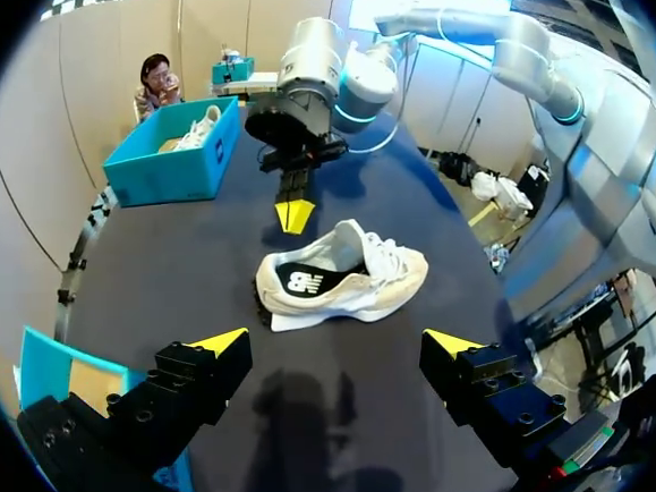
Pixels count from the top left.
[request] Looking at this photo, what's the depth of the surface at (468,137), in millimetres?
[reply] The camera is 2052 millimetres from the surface at (468,137).
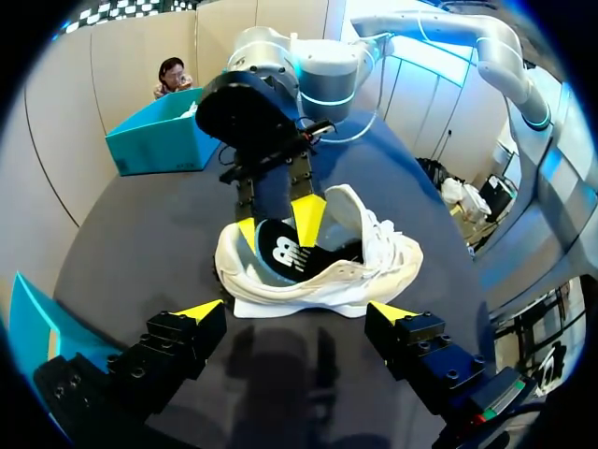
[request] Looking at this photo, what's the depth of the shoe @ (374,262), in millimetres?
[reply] The camera is 182 millimetres from the shoe @ (374,262).
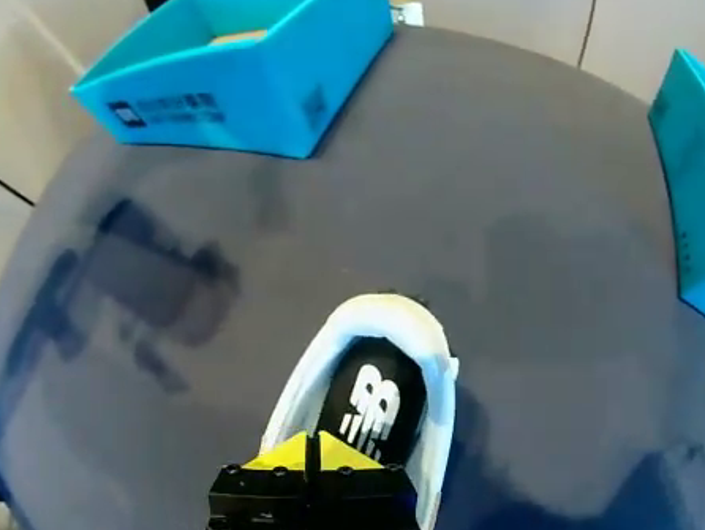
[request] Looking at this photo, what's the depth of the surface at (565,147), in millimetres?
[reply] The camera is 292 millimetres from the surface at (565,147).
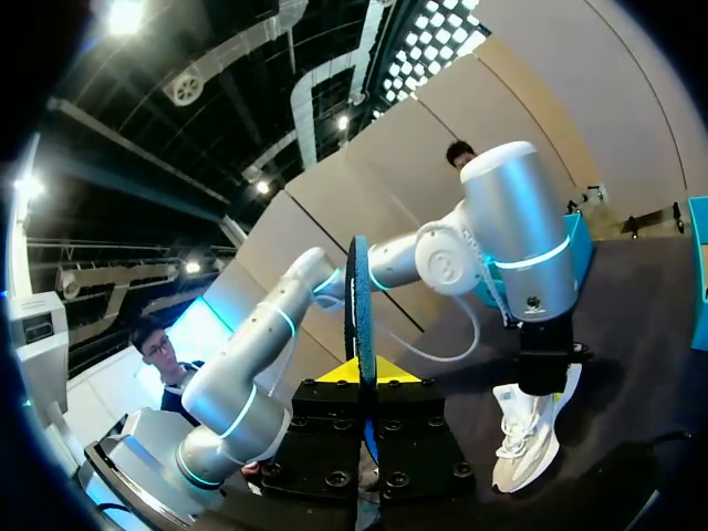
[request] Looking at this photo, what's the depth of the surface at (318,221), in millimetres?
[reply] The camera is 1635 millimetres from the surface at (318,221).
